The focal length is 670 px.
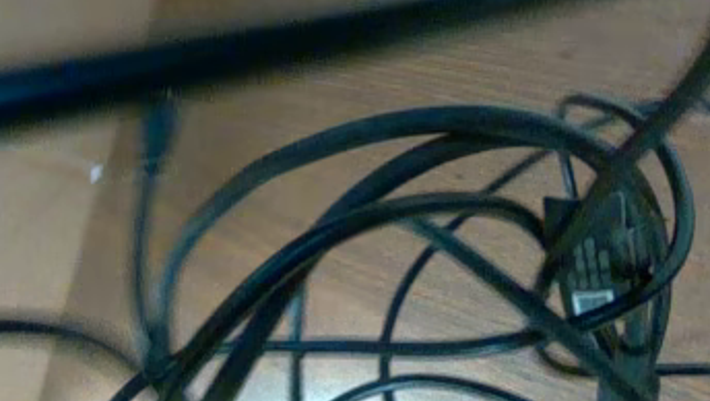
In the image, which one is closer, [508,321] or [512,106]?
[508,321]

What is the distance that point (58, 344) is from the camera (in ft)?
2.945

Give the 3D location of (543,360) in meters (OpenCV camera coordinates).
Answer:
(0.125, 0.106, 0.437)

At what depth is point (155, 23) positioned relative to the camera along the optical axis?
2.933ft

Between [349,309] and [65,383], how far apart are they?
514mm

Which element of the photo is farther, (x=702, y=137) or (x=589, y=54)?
(x=589, y=54)

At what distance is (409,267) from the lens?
528 millimetres

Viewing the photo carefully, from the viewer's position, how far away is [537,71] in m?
0.491

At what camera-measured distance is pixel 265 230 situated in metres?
0.654

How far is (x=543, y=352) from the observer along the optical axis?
43.9cm

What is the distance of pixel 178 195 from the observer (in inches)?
30.34

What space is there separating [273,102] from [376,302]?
25.5cm

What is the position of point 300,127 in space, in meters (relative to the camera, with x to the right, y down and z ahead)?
(-0.053, -0.069, 0.652)

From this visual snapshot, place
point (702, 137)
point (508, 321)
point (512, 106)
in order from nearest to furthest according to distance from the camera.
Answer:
point (702, 137) < point (508, 321) < point (512, 106)

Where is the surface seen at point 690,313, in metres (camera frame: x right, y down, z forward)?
(0.194, 0.065, 0.386)

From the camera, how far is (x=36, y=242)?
2.837 feet

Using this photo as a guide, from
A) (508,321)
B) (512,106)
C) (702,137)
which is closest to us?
(702,137)

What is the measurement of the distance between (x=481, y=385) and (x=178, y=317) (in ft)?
1.259

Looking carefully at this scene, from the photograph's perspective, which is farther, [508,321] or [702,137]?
[508,321]

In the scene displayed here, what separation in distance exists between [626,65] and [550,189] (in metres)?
0.093

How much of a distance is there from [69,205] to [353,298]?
1.660ft

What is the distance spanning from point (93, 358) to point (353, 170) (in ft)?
1.530

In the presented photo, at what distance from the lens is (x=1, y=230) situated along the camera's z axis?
2.726 ft
